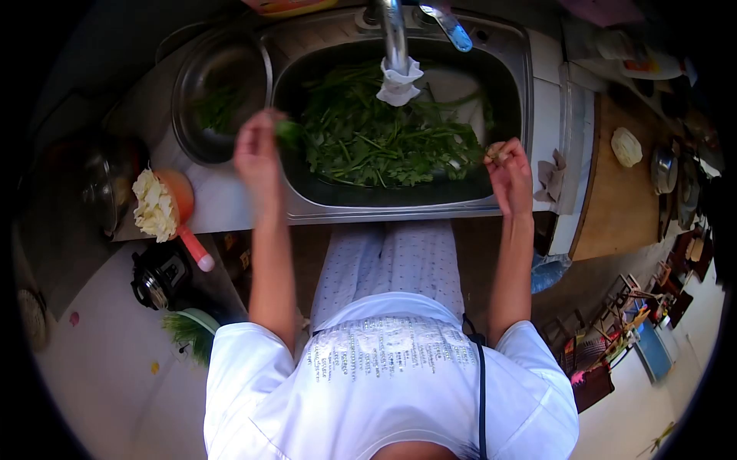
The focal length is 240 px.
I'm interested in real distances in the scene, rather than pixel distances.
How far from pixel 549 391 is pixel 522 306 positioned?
0.20 meters

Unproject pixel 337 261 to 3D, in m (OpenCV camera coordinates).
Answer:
(-0.084, 0.075, 0.571)

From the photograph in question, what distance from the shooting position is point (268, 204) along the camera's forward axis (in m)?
0.27

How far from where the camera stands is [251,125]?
250mm

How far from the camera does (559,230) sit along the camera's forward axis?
0.46m

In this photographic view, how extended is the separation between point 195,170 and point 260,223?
1.121 feet

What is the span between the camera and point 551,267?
0.59m

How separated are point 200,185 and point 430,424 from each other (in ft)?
1.99

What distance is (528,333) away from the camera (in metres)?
0.27

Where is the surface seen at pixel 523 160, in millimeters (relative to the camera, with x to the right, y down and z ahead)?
(231, -107, 292)

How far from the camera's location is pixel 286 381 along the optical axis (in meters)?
0.21

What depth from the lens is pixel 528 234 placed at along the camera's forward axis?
31.2cm

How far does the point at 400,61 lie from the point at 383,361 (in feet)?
0.95

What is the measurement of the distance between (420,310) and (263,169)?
325mm

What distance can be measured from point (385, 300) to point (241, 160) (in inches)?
12.40

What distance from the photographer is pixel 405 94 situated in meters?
0.18

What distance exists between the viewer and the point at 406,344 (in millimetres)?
254

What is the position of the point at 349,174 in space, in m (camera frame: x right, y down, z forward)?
(-0.052, -0.129, 0.538)
